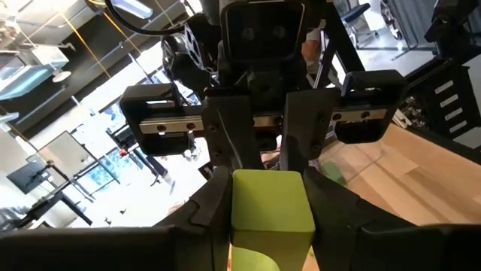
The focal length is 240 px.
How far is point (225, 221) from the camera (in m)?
0.082
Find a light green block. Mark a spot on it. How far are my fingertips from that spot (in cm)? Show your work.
Where the fingertips would meet: pixel (265, 180), depth ≈ 11.0 cm
Light green block: pixel (271, 218), depth ≈ 8.6 cm
Forward = object depth - fingertip depth = 8.6 - 11.0 = -2.4 cm
Right of the fingertips ≈ 0.0 cm
Down from the fingertips ≈ 0.9 cm
Distance = √(forward² + right² + down²) = √((-2.4)² + 0.0² + 0.9²) = 2.6 cm
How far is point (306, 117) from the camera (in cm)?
14.7
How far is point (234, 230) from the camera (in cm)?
8.3
